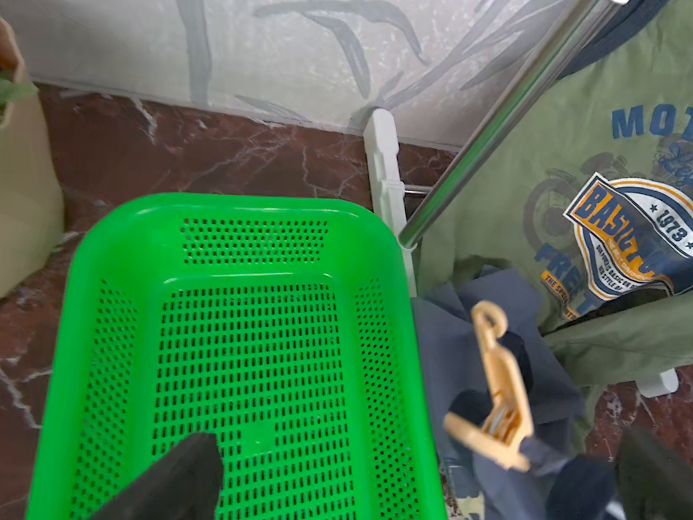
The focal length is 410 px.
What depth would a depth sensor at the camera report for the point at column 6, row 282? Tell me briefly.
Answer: The depth is 39.3 centimetres.
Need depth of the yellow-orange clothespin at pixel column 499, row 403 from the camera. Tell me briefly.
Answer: 16.0 centimetres or so.
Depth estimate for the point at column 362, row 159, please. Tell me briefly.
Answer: Roughly 56.4 centimetres.
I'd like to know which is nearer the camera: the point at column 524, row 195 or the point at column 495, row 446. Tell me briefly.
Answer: the point at column 495, row 446
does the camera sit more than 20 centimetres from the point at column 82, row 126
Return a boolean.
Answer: true
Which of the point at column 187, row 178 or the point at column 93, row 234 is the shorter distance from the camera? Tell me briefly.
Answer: The point at column 93, row 234 is closest.
